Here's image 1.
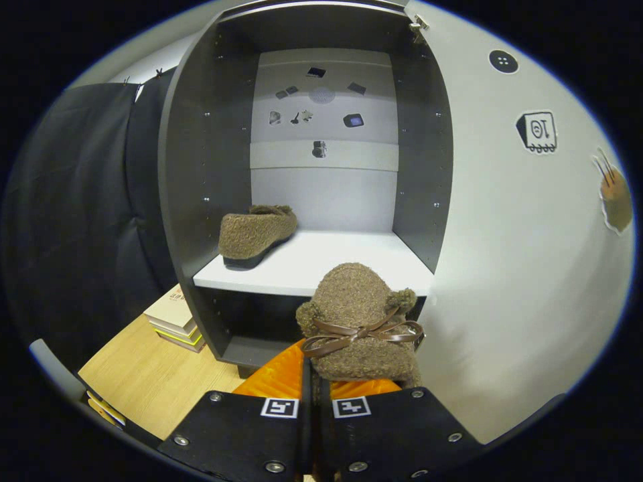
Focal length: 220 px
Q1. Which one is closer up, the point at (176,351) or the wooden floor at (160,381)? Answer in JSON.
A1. {"value": "wooden floor at (160,381)"}

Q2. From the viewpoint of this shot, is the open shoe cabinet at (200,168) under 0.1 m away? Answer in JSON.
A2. {"value": false}

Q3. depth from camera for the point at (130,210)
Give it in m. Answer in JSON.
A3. {"value_m": 0.692}

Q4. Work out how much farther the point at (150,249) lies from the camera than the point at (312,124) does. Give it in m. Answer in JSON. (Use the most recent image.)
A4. {"value_m": 0.322}

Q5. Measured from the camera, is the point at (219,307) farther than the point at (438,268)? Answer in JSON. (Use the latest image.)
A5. {"value": true}

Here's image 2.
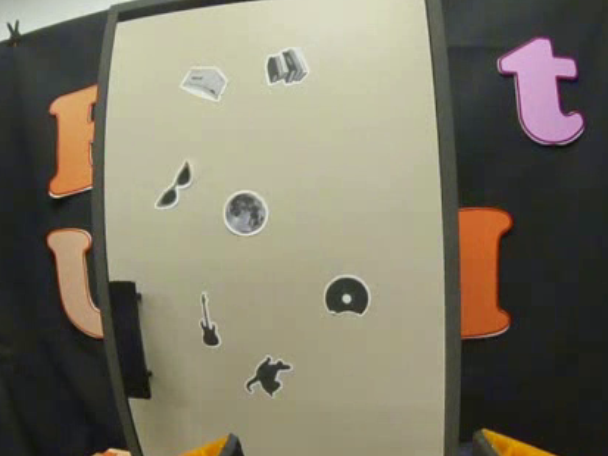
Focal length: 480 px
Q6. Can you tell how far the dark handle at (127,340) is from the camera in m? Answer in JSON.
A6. {"value_m": 0.454}

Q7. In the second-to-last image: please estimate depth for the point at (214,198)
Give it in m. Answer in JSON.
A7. {"value_m": 0.317}

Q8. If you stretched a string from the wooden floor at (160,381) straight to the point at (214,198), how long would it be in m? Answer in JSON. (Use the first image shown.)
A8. {"value_m": 0.474}

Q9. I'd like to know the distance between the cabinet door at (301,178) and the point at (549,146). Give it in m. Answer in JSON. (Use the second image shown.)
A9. {"value_m": 0.726}

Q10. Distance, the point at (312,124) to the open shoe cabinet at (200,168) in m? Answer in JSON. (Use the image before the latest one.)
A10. {"value_m": 0.291}

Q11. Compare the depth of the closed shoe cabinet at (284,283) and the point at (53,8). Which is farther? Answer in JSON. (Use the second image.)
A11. {"value": "point at (53,8)"}

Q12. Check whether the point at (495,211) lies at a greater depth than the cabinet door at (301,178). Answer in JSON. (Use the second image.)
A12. {"value": true}

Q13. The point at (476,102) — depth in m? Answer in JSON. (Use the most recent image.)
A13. {"value_m": 0.952}

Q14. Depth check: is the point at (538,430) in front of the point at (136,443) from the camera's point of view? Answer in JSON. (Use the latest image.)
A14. {"value": false}

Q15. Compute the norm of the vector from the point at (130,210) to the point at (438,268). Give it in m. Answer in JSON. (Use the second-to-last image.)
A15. {"value_m": 1.105}

